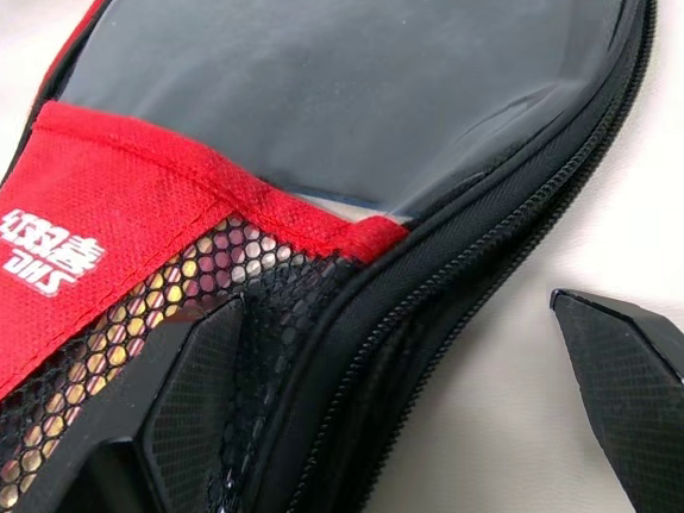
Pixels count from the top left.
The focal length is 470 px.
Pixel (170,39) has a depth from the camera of 16.1 cm.
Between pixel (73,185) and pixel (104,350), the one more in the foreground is pixel (104,350).
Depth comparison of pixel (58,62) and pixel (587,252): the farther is pixel (58,62).
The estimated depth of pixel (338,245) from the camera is 9.6 cm.
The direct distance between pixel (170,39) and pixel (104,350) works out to 11.2 cm.
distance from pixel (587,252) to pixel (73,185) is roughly 12.9 cm
